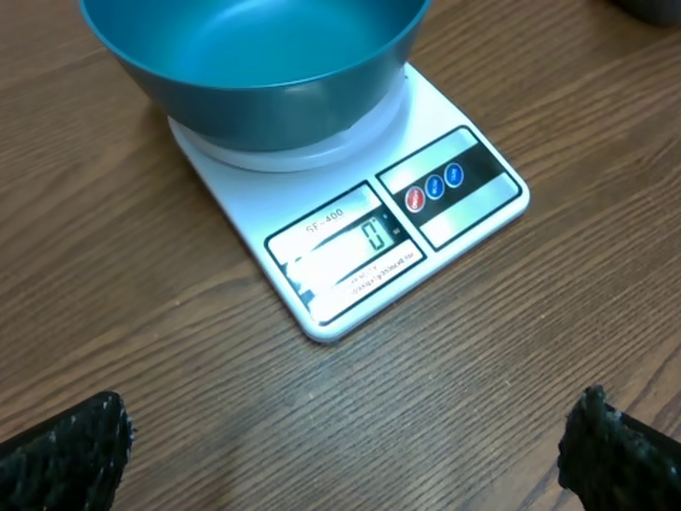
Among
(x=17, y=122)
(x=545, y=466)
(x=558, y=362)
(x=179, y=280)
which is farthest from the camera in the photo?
(x=17, y=122)

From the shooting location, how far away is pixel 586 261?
0.256 m

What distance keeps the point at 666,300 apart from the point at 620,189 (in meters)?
0.074

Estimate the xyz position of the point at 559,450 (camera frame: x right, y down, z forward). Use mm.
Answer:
(102, 91, 209)

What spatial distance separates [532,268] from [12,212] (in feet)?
1.001

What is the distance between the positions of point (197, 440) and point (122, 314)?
0.260 feet

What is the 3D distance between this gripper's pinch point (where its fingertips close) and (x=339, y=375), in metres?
0.137

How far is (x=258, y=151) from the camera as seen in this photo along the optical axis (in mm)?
234

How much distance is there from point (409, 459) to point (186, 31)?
0.865ft

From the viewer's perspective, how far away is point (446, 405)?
0.729 ft

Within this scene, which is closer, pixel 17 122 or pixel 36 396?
pixel 36 396

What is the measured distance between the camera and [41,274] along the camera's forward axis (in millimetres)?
258

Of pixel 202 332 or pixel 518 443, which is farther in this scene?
pixel 202 332

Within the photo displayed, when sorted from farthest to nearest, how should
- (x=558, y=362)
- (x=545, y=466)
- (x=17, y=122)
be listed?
(x=17, y=122)
(x=558, y=362)
(x=545, y=466)

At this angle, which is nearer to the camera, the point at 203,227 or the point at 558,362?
the point at 558,362

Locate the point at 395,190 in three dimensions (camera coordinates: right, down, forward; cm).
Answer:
(3.0, -3.6, 25.5)

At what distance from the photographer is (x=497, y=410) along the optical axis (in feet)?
0.723

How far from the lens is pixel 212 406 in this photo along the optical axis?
8.82 inches

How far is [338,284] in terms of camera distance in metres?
0.234

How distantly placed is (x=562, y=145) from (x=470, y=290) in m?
0.125

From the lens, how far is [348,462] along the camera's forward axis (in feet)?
0.694

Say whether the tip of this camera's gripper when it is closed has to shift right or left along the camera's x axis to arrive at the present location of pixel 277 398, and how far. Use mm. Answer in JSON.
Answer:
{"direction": "left", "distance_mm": 33}

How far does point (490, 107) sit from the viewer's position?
310mm

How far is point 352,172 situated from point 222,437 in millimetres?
152

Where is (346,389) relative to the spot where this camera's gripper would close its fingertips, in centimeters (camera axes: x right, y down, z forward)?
(0.1, 3.2, 13.2)

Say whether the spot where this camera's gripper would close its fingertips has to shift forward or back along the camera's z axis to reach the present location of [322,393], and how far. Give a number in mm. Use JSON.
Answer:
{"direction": "forward", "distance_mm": 131}

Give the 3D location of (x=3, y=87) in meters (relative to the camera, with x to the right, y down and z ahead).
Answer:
(-0.233, -0.116, 0.324)
